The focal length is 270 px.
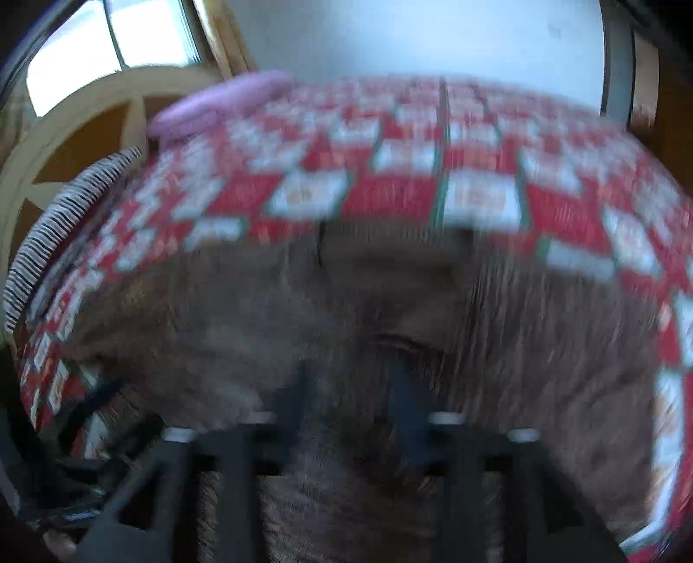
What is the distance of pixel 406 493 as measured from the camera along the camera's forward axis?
106 mm

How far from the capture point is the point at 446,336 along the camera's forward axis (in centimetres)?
15.0

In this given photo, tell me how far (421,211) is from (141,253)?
39.3 centimetres

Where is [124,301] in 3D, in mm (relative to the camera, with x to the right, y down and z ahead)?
(-286, 5, 248)

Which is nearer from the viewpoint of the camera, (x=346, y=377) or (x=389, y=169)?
(x=346, y=377)

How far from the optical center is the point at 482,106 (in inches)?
16.98

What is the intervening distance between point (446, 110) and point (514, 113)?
16.7cm

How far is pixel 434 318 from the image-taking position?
15.8 centimetres

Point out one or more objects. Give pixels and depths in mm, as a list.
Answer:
- sweater (347, 312): 177 mm

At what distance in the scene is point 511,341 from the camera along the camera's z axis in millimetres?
136

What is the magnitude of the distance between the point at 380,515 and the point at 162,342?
21.4 centimetres

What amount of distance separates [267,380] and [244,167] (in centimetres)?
36.8

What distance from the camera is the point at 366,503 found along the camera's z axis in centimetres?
10.7

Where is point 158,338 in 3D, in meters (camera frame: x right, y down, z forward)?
(-0.174, 0.037, 0.195)

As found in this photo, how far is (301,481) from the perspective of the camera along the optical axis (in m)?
0.120

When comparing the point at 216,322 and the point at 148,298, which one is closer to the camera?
the point at 216,322

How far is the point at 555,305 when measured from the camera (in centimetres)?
13.7

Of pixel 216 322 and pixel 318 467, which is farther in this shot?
pixel 216 322
